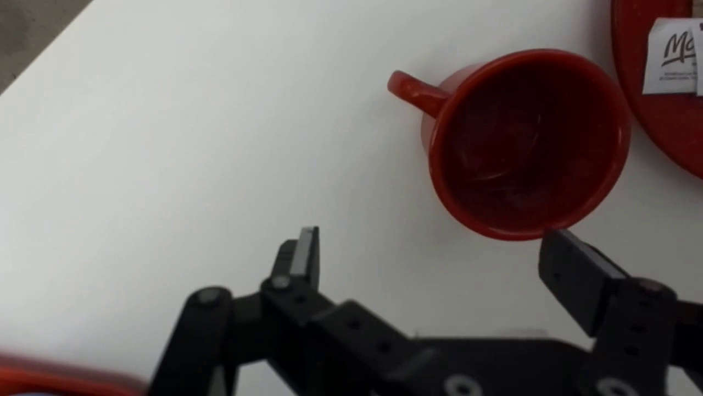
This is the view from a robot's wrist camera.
Is pixel <40, 337> further back in the scene than pixel <458, 25>? Return a boolean. True
Is pixel <118, 353> further back in the scene than pixel <377, 189>? Return a boolean. True
Is pixel <155, 355> further back in the scene than pixel <217, 174>? Return a boolean. True
What depth would a depth sensor at the camera report for pixel <93, 268>? Round it. 32 cm
If you measured straight from pixel <118, 353> to pixel <93, 268> with a ruler, what would you get? Round it. 8 cm
